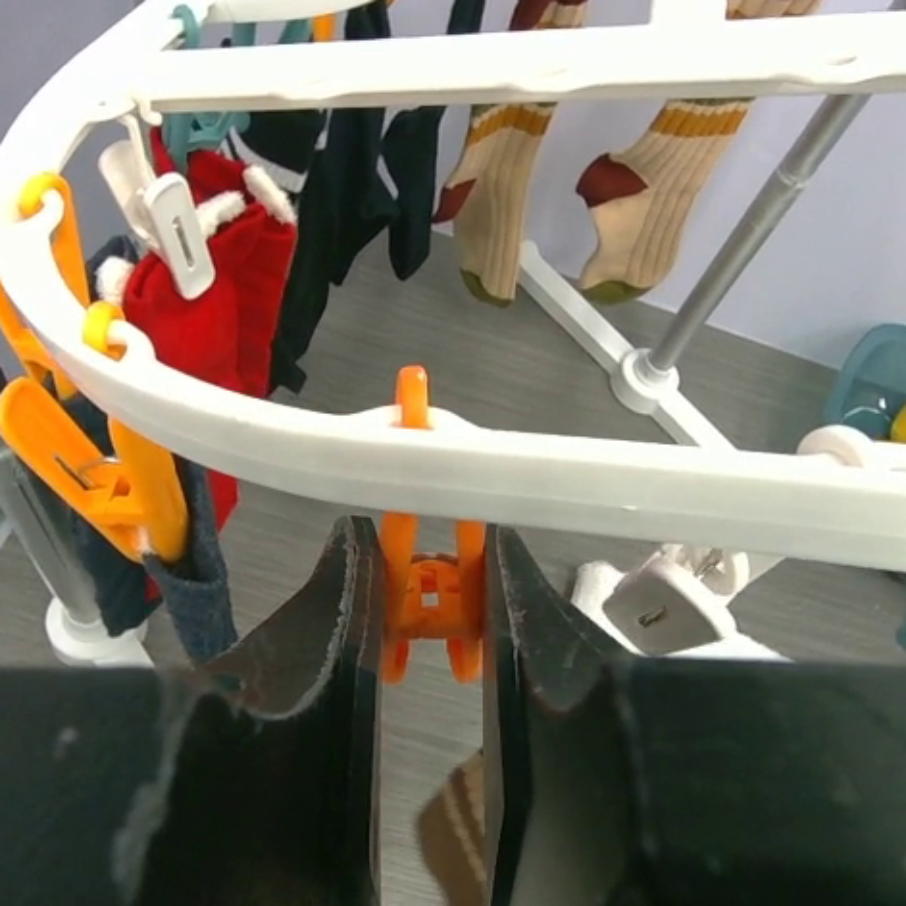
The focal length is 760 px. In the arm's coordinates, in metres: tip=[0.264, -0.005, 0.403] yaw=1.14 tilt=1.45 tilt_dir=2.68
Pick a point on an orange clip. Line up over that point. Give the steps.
Orange clip: at (427, 628)
Going straight down, the gripper lands at: (302, 806)
Error right in the picture ≈ -0.004 m
Error up in the picture ≈ -0.020 m (as if seen from straight overhead; perspective puts the point's pixel above the landing spot)
Picture right, in the arm's axes = (cos(yaw), sin(yaw)) = (cos(1.14), sin(1.14)) = (0.418, 0.909)
Picture up, in the arm's axes = (-sin(yaw), cos(yaw)) = (-0.909, 0.418)
Move = error right × picture right + error up × picture up = -0.004 × (0.418, 0.909) + (-0.020) × (-0.909, 0.418) = (0.017, -0.012) m
Goal = tip + move = (0.264, -0.005) + (0.017, -0.012) = (0.281, -0.017) m
Distance to move = √(0.017² + (-0.012)²) = 0.021 m
Already lined up (within 0.02 m)? 0.021 ≥ 0.02, so no
